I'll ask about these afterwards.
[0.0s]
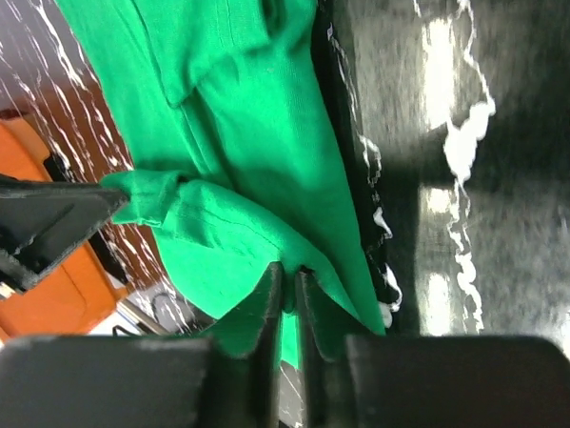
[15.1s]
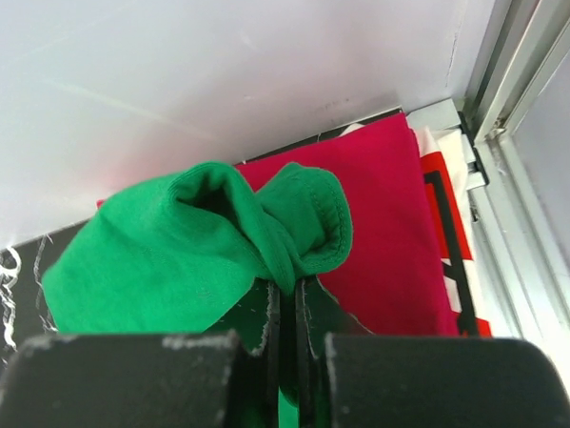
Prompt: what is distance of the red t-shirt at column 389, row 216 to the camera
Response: The red t-shirt at column 389, row 216 sits about 8.5 inches away.

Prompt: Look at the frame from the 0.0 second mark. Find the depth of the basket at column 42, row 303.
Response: It's 20.4 inches away.

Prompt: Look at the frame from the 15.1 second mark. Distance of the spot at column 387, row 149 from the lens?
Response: Estimated at 8.8 inches.

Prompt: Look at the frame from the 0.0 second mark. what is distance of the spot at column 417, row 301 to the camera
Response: I'd say 7.0 inches.

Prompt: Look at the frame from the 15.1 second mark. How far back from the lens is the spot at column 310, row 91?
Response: Maybe 8.7 inches.

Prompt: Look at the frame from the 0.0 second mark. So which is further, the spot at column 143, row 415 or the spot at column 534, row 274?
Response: The spot at column 534, row 274, it's more distant.

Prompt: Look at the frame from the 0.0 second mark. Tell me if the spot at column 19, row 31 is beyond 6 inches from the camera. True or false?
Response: True

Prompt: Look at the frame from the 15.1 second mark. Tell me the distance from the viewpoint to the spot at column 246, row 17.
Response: The spot at column 246, row 17 sits about 6.2 inches away.

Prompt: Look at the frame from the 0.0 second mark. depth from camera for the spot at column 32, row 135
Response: The camera is 19.2 inches from the spot at column 32, row 135.

